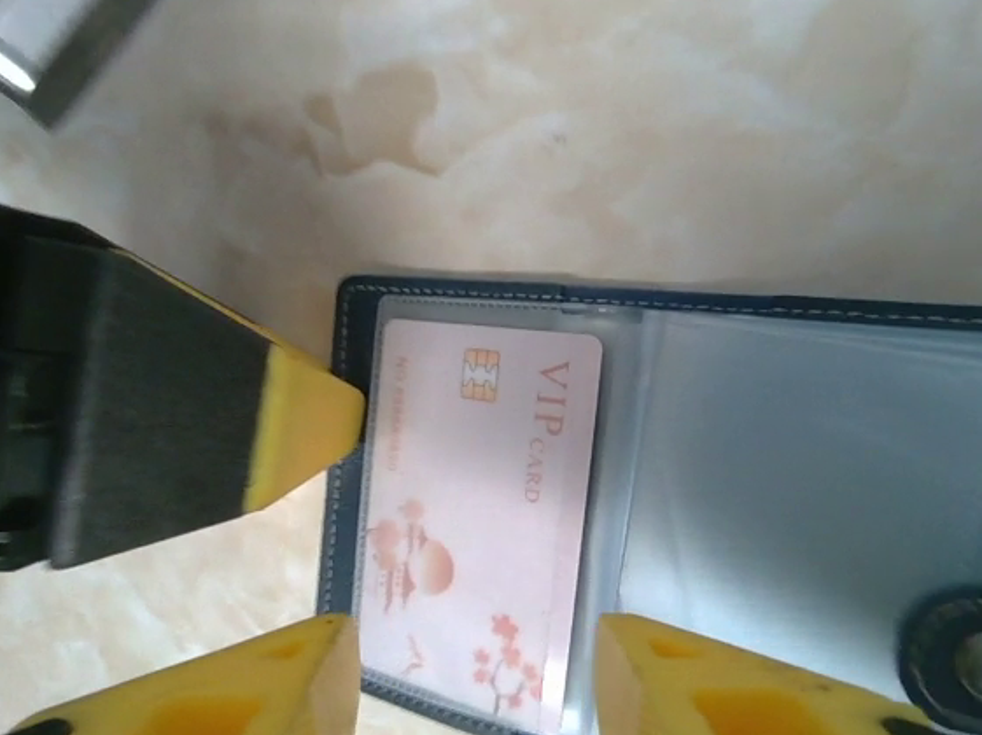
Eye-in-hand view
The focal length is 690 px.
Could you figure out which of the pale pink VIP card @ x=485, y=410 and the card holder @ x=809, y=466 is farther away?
pale pink VIP card
